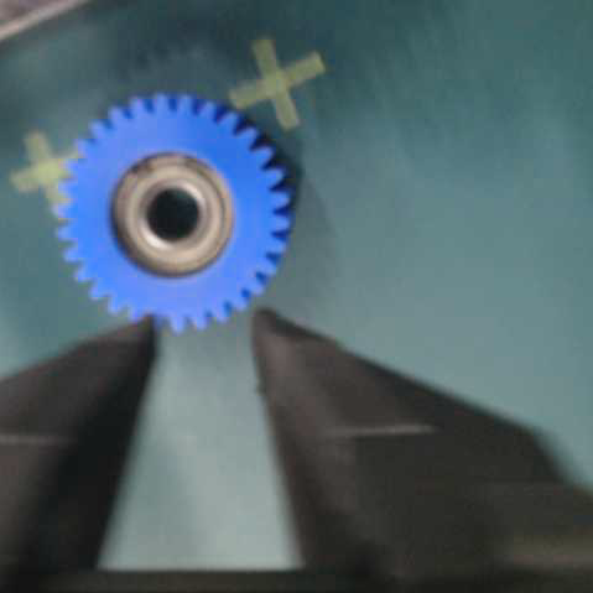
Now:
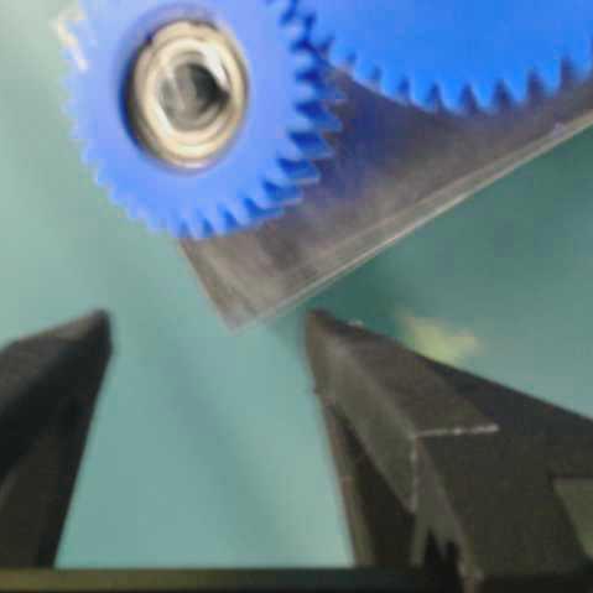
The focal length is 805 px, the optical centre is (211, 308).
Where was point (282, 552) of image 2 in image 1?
out of view
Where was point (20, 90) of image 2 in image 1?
out of view
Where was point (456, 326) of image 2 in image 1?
[58, 143]
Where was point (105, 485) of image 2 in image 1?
out of view
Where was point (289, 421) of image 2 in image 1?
out of view
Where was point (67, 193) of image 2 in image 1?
out of view
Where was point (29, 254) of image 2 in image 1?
out of view
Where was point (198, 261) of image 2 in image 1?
out of view
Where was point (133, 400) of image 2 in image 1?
out of view
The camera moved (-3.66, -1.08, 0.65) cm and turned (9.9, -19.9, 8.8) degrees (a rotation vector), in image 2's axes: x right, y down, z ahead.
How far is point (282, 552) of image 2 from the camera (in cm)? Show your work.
Same point in image 1: out of view, so can't triangulate
Estimated depth ≈ 27.1 cm
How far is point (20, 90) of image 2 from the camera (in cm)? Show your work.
Same point in image 1: out of view, so can't triangulate
Estimated depth ≈ 28.8 cm
